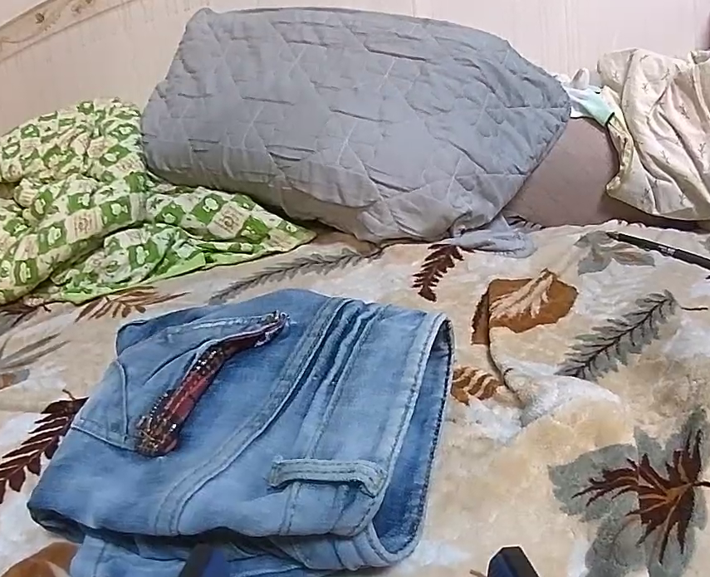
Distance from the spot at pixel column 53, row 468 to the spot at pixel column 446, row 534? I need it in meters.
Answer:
approx. 0.221 meters
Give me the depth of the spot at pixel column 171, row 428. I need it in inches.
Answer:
approx. 9.8 inches
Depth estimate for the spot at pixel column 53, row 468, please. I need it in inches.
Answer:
approx. 9.3 inches
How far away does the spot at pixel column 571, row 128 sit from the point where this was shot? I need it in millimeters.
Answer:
approx. 706 millimeters
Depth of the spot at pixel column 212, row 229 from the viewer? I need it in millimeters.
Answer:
approx. 672 millimeters
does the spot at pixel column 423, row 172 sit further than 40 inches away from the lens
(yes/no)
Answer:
no
